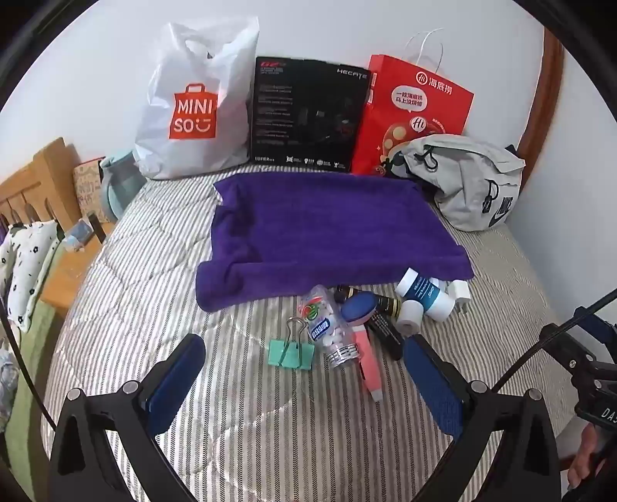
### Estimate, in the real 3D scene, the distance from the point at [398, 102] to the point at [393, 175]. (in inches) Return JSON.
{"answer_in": 6.5}

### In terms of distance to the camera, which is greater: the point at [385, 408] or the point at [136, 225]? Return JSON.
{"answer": "point at [136, 225]"}

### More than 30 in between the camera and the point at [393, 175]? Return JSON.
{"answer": false}

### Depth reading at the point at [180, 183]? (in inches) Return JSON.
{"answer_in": 15.9}

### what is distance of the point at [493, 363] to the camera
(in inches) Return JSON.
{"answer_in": 8.8}

